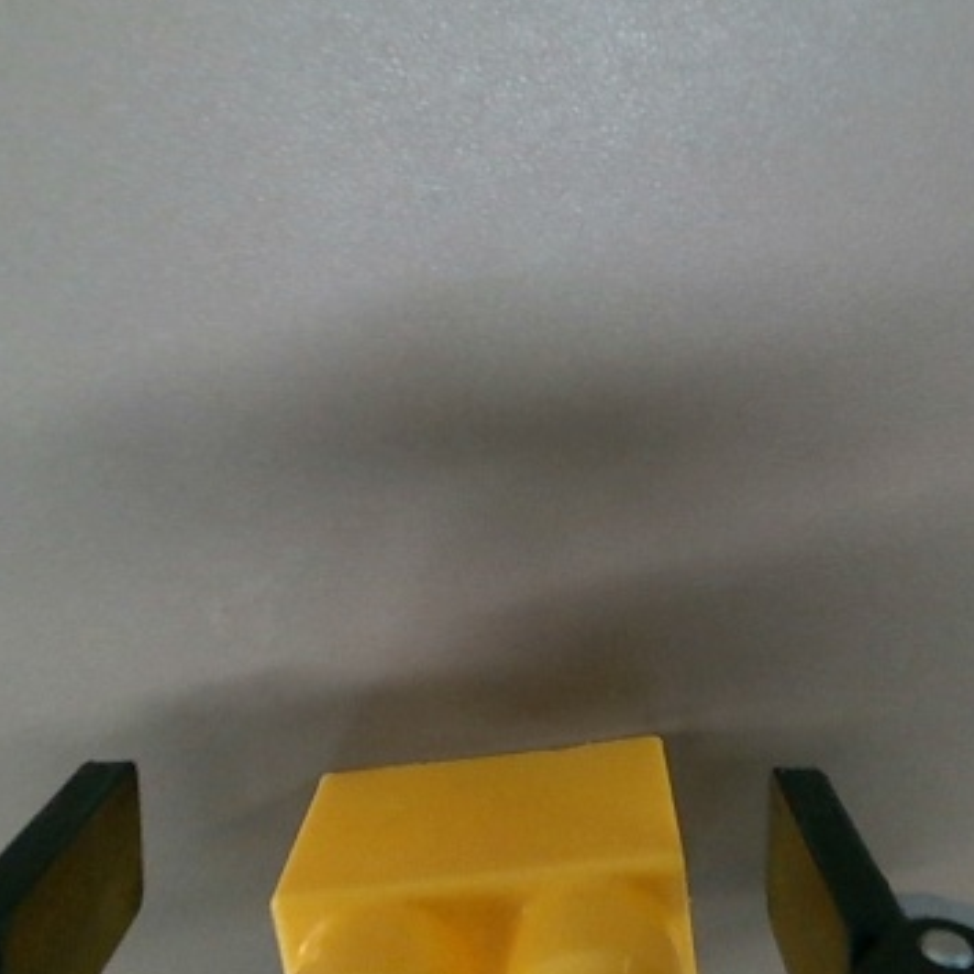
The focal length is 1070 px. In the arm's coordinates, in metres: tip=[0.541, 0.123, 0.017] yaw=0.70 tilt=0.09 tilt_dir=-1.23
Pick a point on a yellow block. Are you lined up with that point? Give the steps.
Yellow block: at (482, 898)
Where the gripper would land: (472, 713)
Offset right in the picture ≈ 0.004 m
Offset up in the picture ≈ -0.012 m
Picture right, in the arm's axes = (cos(yaw), sin(yaw)) = (cos(0.70), sin(0.70)) = (0.765, 0.644)
Picture up, in the arm's axes = (-sin(yaw), cos(yaw)) = (-0.644, 0.765)
Move = offset right × picture right + offset up × picture up = 0.004 × (0.765, 0.644) + (-0.012) × (-0.644, 0.765) = (0.011, -0.007) m
Target = tip + move = (0.541, 0.123) + (0.011, -0.007) = (0.552, 0.116) m
Distance to move = √(0.011² + (-0.007)²) = 0.013 m
Lined up (within 0.02 m)? 0.013 < 0.02, so yes
